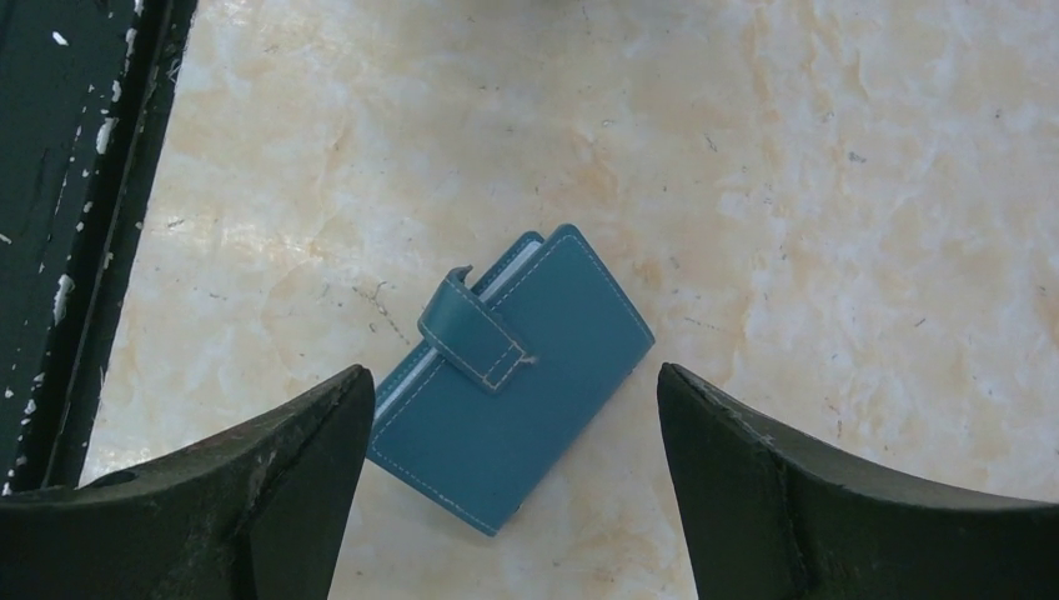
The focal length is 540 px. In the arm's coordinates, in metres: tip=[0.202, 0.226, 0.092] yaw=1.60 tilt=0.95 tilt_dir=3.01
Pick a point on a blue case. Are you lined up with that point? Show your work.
Blue case: at (538, 338)
Going straight down, the gripper lands at: (491, 370)
Offset right in the picture ≈ 0.018 m
Offset up in the picture ≈ 0.011 m
Picture right, in the arm's axes = (cos(yaw), sin(yaw)) = (cos(1.60), sin(1.60)) = (-0.029, 1.000)
Picture up, in the arm's axes = (-sin(yaw), cos(yaw)) = (-1.000, -0.029)
Move = offset right × picture right + offset up × picture up = 0.018 × (-0.029, 1.000) + 0.011 × (-1.000, -0.029) = (-0.012, 0.018) m
Goal = tip + move = (0.202, 0.226) + (-0.012, 0.018) = (0.190, 0.244) m
Length of the move = √((-0.012)² + 0.018²) = 0.022 m
Lined up (within 0.02 m)? 0.022 ≥ 0.02, so no
